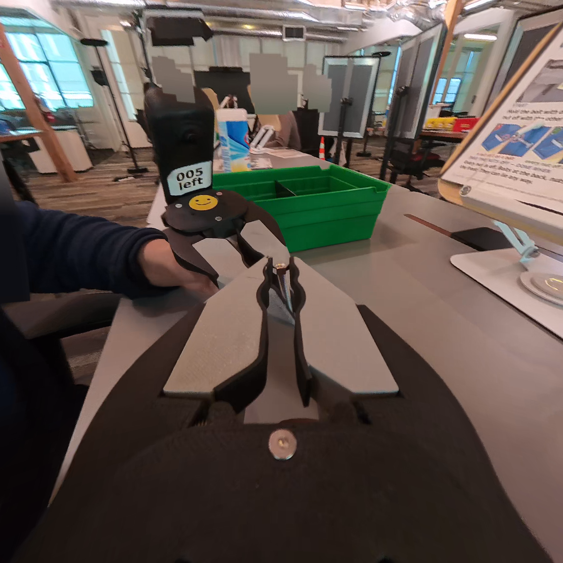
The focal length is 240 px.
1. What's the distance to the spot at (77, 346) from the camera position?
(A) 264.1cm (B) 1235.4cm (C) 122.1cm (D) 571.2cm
C
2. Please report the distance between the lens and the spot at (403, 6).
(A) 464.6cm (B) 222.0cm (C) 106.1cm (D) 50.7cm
A
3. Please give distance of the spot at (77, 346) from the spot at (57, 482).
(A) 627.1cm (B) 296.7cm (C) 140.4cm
C
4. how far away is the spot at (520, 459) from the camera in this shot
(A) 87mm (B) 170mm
B
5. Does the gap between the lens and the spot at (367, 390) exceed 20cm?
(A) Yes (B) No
B
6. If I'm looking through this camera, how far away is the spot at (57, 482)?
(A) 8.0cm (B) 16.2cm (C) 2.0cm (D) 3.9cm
B
